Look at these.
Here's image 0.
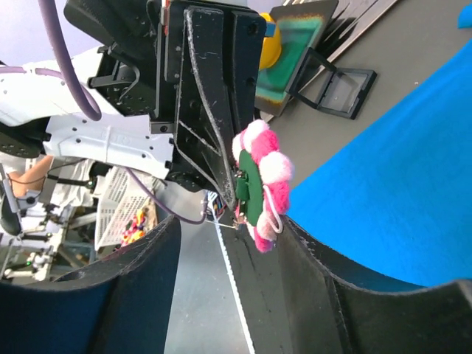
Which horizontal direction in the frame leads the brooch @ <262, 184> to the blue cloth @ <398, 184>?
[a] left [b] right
b
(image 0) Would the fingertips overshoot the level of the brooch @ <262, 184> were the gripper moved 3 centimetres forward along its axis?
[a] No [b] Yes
b
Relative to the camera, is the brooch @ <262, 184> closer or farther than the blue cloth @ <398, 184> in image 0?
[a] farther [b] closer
b
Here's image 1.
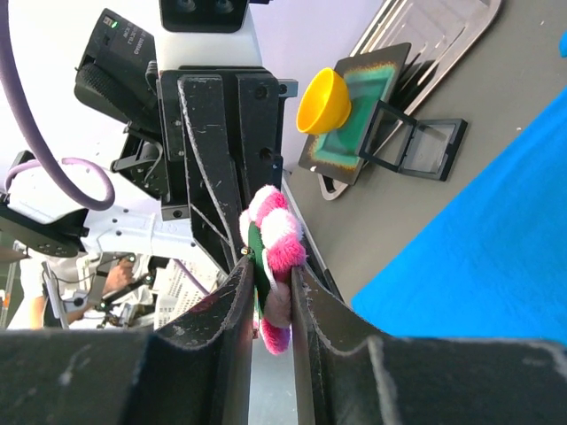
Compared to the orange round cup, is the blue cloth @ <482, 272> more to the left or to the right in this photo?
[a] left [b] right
b
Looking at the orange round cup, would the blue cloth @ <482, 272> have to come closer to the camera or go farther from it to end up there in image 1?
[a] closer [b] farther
b
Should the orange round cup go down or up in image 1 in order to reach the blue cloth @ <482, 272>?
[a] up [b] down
b
